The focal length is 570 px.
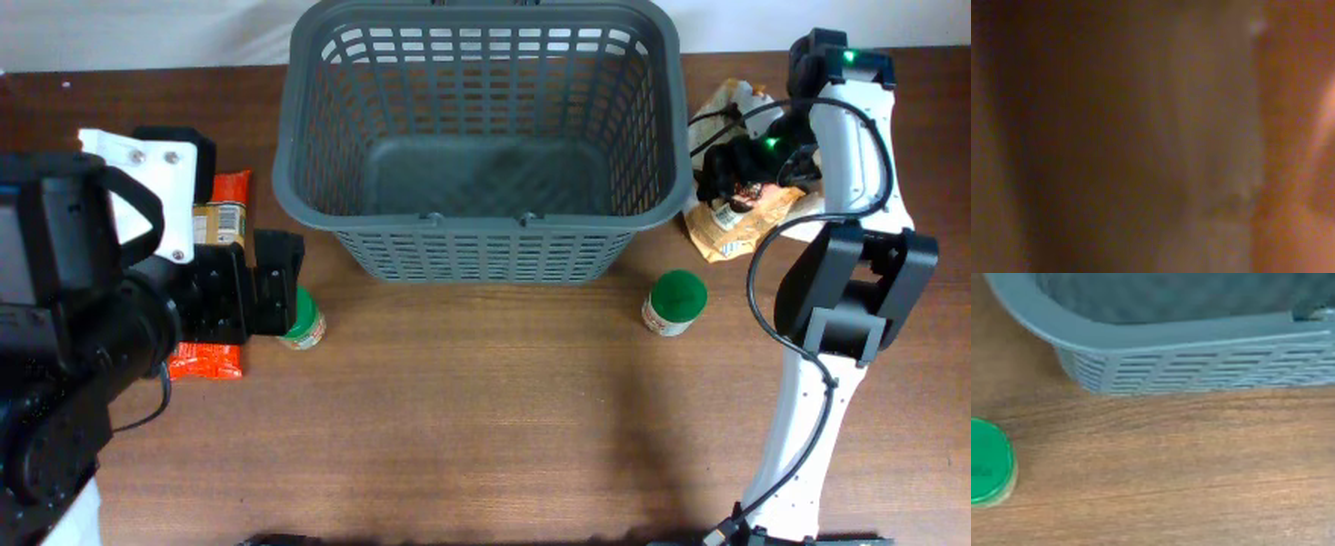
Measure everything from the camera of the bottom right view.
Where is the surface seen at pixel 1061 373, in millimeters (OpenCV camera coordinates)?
(-91, -35, 551)

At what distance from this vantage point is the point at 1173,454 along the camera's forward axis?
21.65 inches

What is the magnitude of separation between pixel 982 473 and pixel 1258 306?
1.013ft

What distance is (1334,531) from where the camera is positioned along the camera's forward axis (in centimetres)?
55.7

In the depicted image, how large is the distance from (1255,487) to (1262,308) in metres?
0.172

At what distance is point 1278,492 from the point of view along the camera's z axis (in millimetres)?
557

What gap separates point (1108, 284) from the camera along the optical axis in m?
0.549

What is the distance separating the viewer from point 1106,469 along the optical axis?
537mm

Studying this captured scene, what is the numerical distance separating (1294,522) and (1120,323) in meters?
0.246

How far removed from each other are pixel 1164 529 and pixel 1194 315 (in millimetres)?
203

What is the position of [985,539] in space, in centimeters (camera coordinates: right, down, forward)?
(-15.0, 11.6, 50.6)

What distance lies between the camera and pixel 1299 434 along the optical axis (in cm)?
57.4

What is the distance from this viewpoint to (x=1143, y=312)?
547 mm

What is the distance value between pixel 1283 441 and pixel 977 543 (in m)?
0.302

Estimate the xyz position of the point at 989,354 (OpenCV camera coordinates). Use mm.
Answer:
(-162, -54, 545)

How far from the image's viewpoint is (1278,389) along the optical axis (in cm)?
58.3

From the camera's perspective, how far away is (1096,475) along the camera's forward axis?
1.752ft
